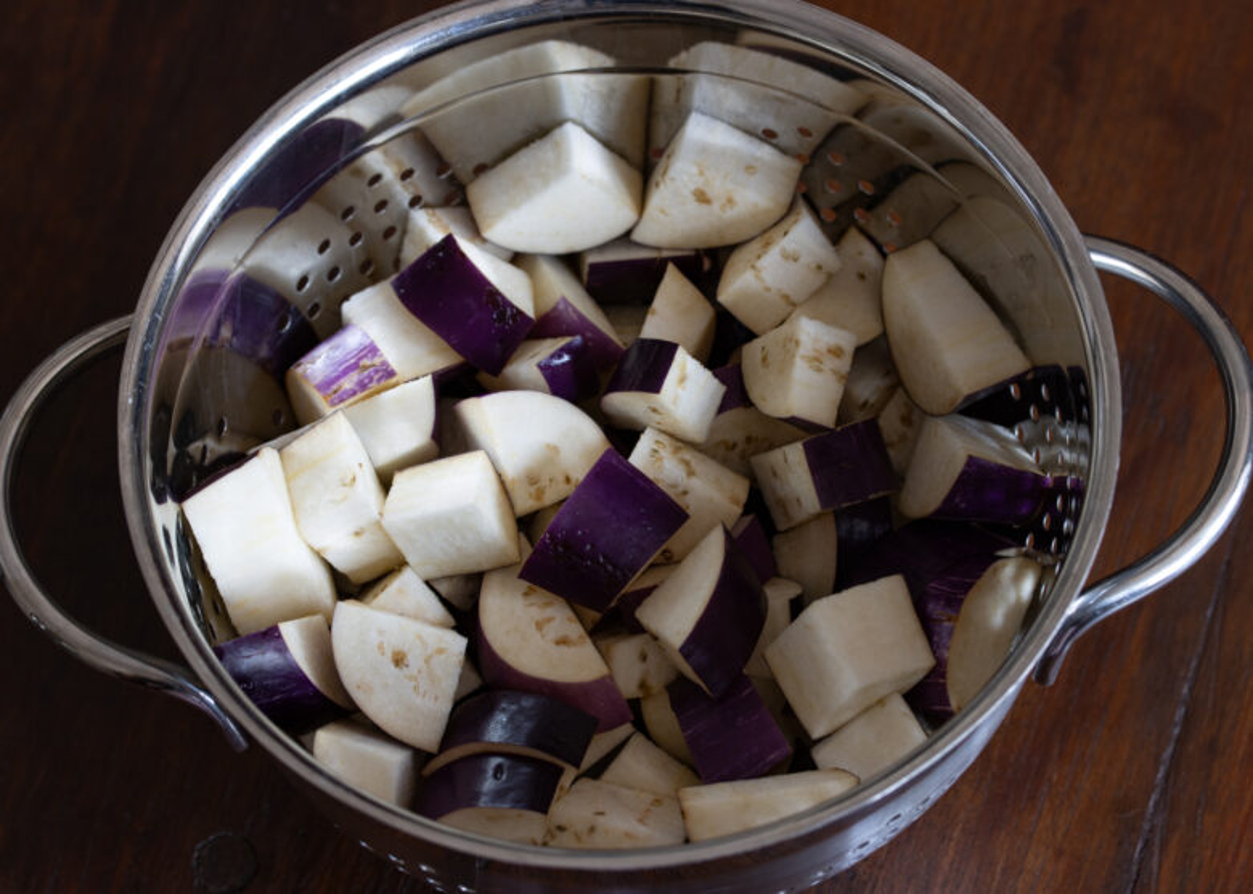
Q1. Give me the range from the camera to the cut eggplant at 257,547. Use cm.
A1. 42.1

